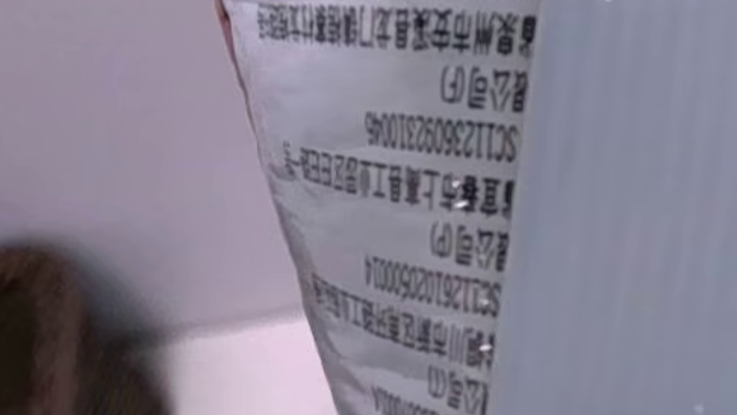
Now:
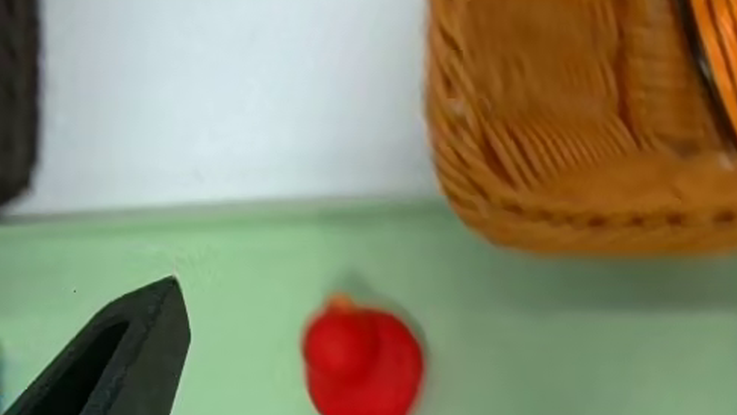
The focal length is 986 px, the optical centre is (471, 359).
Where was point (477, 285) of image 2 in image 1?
out of view
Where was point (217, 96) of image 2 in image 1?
out of view
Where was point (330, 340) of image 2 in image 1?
out of view
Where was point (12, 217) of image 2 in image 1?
out of view
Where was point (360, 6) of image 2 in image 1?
out of view
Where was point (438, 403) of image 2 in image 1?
out of view
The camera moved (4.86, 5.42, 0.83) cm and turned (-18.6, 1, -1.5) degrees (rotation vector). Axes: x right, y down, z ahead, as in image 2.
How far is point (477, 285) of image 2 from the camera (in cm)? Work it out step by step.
Same point in image 1: out of view, so can't triangulate
Depth by eye ≈ 36.4 cm
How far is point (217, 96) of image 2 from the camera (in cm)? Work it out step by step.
Same point in image 1: out of view, so can't triangulate
Depth by eye ≈ 41.5 cm
